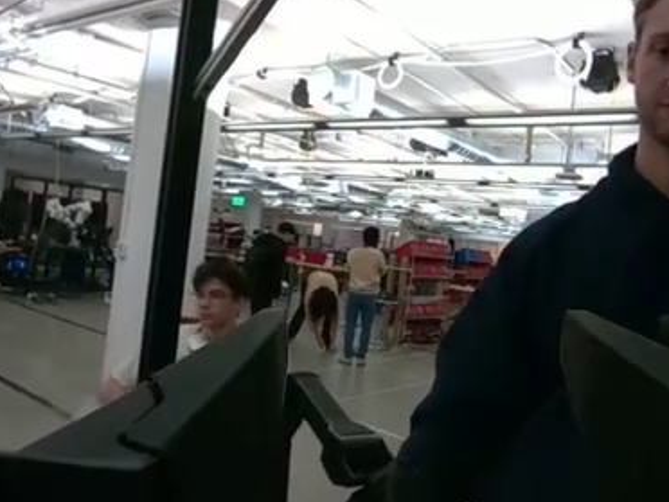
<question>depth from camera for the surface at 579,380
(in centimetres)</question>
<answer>9.6 centimetres</answer>
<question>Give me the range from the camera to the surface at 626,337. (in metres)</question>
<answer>0.088 metres</answer>
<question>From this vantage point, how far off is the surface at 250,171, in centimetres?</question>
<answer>572.9 centimetres</answer>
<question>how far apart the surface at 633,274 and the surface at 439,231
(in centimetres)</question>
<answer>498.9 centimetres</answer>
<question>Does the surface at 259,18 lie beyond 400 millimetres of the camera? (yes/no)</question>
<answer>yes</answer>
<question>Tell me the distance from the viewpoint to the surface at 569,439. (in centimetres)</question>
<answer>61.6 centimetres</answer>
